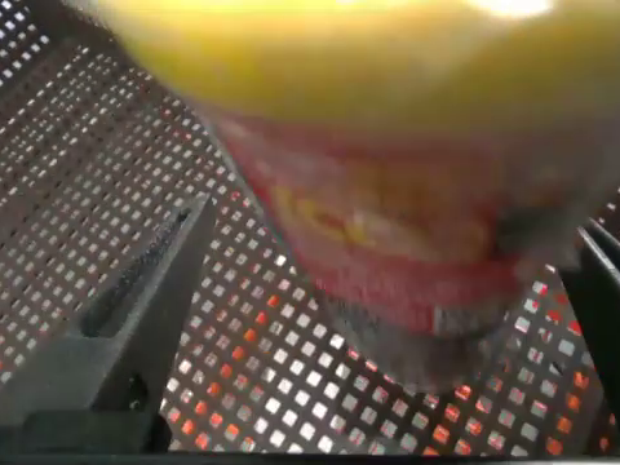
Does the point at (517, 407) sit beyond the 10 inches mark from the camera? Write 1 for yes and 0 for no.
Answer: 0
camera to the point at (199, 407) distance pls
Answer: 9.2 inches.
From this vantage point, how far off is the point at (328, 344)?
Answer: 9.1 inches.
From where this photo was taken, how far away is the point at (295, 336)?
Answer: 9.4 inches.
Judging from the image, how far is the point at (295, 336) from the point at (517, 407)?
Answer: 4.7 inches.
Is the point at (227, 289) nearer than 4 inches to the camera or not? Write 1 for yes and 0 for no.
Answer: 0
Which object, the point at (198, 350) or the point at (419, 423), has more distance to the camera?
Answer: The point at (198, 350).
